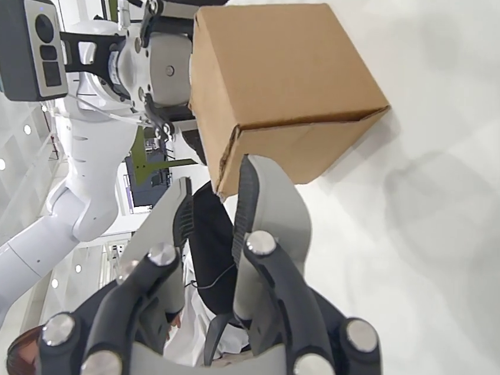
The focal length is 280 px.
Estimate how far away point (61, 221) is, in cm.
48.7
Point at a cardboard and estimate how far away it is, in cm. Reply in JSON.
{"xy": [282, 86], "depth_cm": 13.5}
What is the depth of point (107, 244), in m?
5.220
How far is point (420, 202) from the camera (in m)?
0.126
